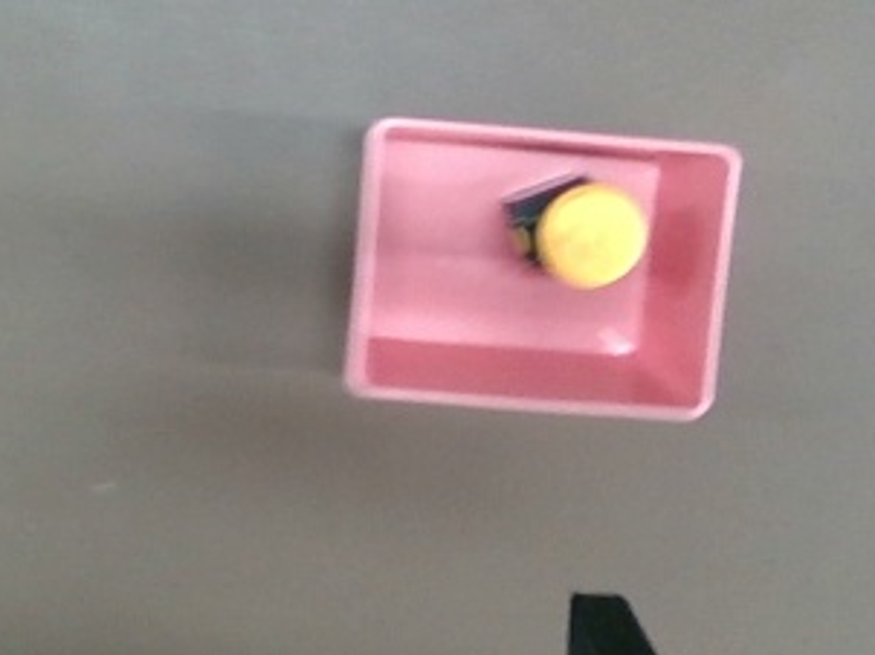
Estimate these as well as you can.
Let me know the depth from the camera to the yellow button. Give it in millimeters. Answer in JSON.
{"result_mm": 415}

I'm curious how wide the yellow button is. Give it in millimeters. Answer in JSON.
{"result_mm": 39}

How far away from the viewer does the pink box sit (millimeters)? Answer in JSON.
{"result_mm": 504}

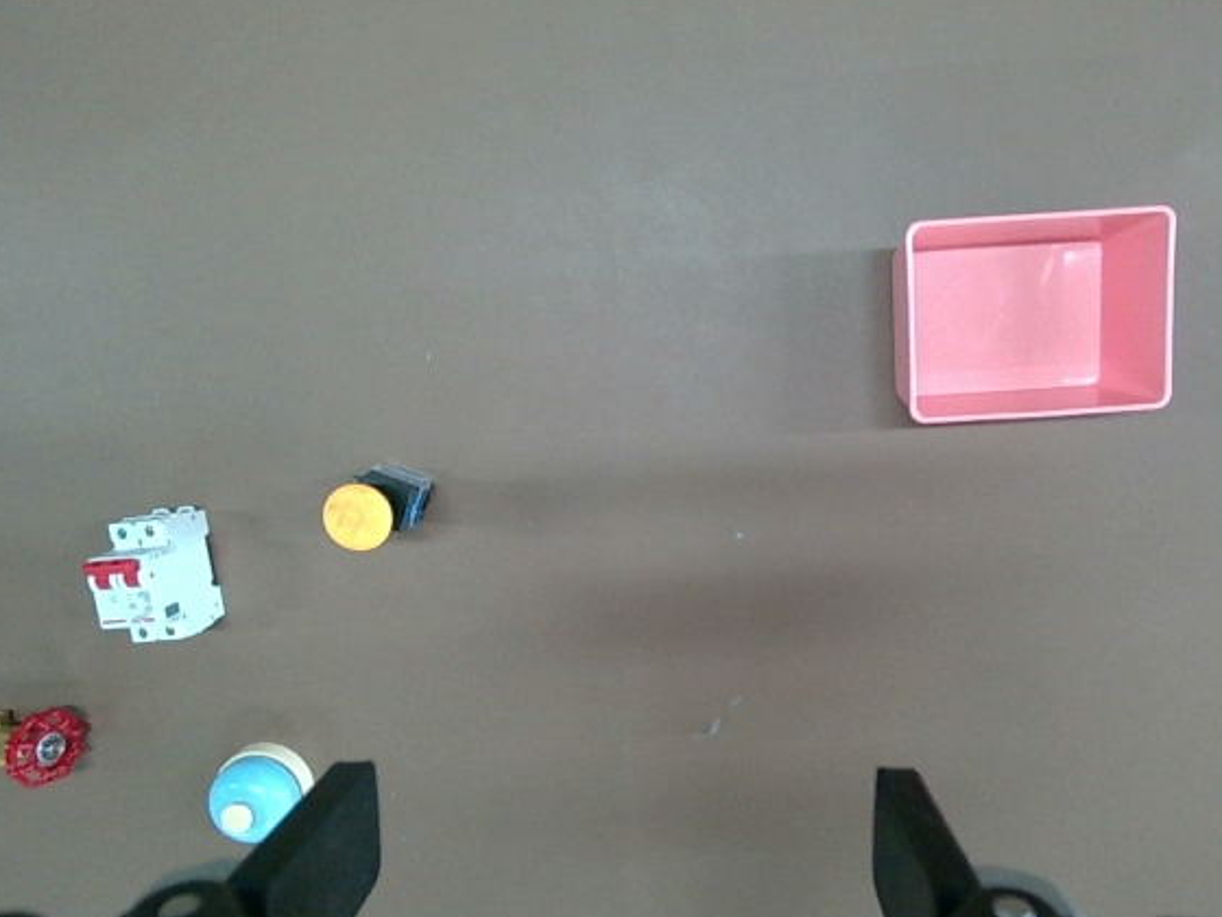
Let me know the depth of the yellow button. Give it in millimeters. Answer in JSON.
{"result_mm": 478}

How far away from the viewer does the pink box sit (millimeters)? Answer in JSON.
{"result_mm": 525}

